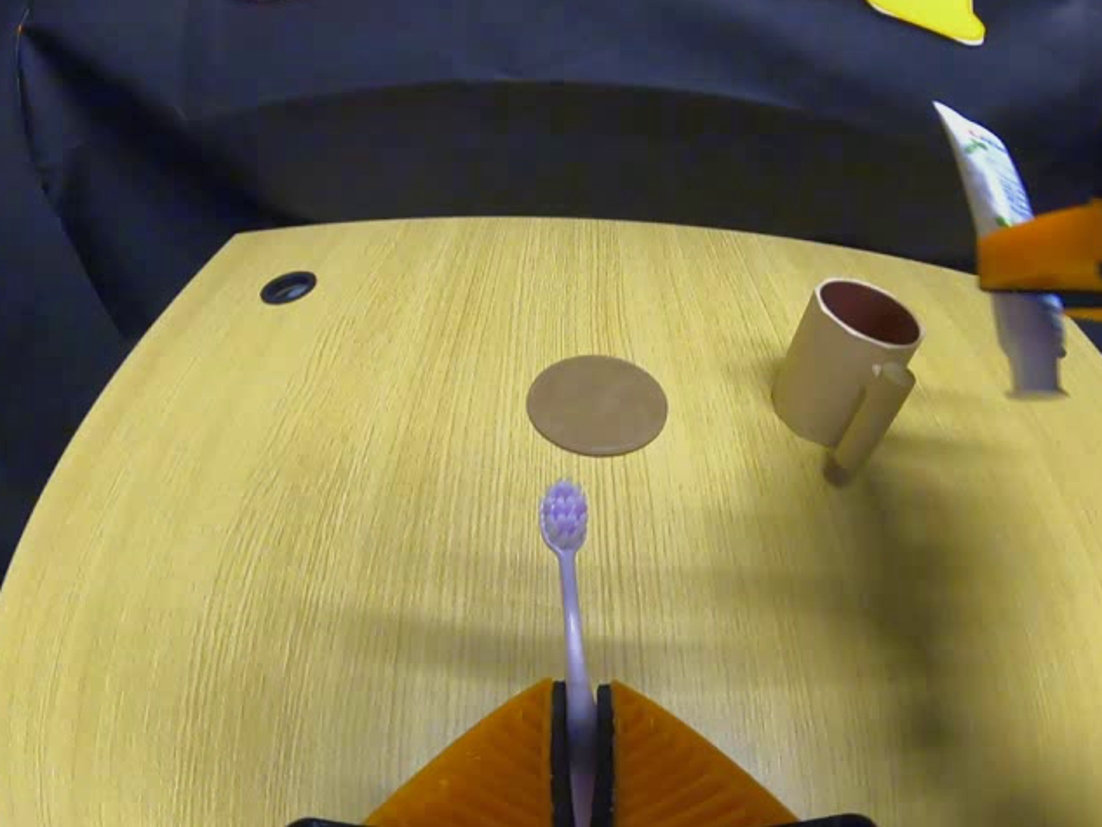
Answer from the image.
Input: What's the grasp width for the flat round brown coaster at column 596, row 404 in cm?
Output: 9.1 cm
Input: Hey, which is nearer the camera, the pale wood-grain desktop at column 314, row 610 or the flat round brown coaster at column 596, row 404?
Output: the pale wood-grain desktop
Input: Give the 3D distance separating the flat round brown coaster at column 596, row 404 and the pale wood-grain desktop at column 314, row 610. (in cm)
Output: 21.9 cm
